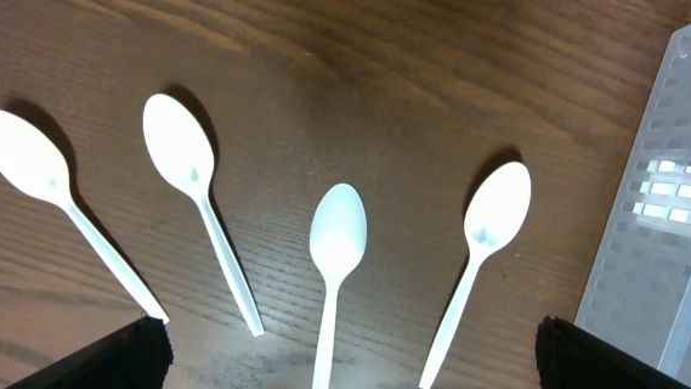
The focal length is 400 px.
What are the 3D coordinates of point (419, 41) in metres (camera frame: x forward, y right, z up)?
(0.254, 0.048, 0.098)

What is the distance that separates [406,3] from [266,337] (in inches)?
9.47

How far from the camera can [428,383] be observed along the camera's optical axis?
0.277 m

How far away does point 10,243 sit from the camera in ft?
0.857

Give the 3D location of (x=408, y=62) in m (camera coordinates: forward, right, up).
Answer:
(0.255, 0.041, 0.085)

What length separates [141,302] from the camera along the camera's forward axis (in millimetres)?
266

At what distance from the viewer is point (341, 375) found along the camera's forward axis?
0.904ft

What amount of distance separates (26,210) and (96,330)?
9.2 cm

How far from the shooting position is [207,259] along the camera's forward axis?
0.265 meters

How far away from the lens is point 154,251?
0.264 m

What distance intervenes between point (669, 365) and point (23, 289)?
387 mm

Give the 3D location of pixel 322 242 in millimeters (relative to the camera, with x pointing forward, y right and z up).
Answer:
(260, -15, -32)

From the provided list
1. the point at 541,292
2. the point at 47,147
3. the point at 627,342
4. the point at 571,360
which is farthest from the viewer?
the point at 541,292

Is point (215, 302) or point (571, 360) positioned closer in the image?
point (571, 360)

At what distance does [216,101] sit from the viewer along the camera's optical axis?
0.837 feet

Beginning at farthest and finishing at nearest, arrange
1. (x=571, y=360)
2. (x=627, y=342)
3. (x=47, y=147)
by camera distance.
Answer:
(x=47, y=147) → (x=627, y=342) → (x=571, y=360)

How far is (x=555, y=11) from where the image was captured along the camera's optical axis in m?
0.254

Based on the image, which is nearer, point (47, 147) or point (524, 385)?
point (47, 147)

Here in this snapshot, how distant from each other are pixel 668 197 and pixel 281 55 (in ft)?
0.803

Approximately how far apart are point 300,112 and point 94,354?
204 millimetres

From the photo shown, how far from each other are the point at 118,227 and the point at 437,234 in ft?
0.702

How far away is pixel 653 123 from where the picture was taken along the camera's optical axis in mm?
250

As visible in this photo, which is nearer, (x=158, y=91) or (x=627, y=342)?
(x=627, y=342)
